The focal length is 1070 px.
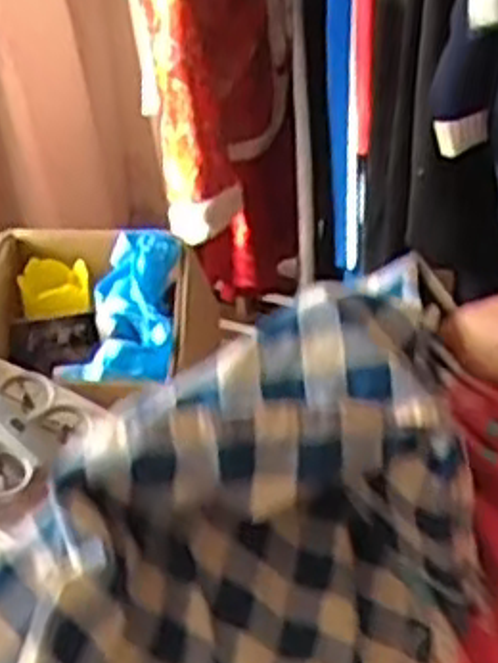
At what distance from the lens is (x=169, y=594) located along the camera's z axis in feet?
1.714

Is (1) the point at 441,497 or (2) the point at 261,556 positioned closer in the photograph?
(1) the point at 441,497

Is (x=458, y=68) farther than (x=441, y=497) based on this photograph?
Yes

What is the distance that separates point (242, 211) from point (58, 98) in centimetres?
46.9

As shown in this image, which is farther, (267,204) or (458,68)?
(267,204)

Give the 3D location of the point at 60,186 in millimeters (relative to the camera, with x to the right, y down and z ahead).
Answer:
(-337, -256, 1963)

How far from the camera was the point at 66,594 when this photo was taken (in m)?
0.472

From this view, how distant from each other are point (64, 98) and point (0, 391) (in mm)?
1076

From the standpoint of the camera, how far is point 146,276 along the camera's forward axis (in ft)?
4.152

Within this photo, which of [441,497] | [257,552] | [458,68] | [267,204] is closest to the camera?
[441,497]

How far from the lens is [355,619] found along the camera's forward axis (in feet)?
1.773

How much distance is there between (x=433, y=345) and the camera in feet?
1.908

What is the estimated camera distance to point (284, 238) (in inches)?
70.57

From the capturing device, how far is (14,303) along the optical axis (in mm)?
1289

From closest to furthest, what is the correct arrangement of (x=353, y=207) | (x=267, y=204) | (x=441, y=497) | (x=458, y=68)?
(x=441, y=497), (x=458, y=68), (x=353, y=207), (x=267, y=204)

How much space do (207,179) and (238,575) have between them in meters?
1.142

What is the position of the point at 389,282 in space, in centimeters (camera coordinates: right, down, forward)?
(7.8, -2.7, 59.4)

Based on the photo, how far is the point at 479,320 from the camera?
557mm

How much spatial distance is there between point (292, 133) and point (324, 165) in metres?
0.071

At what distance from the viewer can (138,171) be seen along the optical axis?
2.154 m

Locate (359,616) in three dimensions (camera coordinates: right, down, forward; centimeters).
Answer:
(5.8, 14.9, 54.9)

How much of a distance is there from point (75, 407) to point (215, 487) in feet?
1.917

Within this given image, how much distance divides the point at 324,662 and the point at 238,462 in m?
0.119
